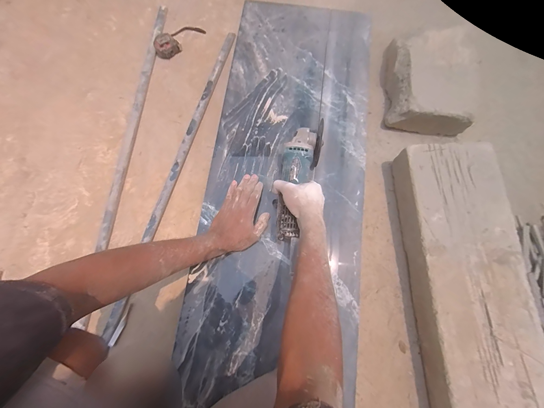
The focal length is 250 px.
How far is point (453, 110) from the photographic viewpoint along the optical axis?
62.1cm

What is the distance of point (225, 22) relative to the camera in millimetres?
836

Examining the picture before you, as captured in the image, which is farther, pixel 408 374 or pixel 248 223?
pixel 408 374

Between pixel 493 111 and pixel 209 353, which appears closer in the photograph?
pixel 209 353

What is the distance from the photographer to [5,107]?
0.77 meters

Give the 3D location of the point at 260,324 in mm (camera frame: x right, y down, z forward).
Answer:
(-24, 240, 507)

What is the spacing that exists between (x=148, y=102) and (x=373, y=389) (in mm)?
968

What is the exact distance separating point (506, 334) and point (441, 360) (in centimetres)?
13.6

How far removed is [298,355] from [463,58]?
2.638ft

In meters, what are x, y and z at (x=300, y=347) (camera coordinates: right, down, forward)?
(0.035, 0.183, 0.323)

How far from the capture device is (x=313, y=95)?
634 mm

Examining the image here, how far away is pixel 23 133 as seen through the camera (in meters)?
0.75

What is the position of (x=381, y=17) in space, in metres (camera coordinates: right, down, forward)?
(0.356, -0.606, 0.825)

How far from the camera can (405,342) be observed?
23.20 inches

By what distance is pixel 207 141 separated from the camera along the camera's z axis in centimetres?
73.3

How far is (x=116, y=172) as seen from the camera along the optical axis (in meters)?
0.71

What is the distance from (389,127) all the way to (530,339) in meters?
0.56

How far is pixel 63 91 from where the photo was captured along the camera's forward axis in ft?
2.58

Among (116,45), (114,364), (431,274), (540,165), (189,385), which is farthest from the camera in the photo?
(116,45)

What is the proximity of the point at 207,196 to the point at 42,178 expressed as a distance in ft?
1.72

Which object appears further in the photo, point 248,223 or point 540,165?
point 540,165

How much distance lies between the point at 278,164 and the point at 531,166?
0.70m

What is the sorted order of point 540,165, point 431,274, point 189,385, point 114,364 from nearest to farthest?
point 189,385 < point 431,274 < point 114,364 < point 540,165
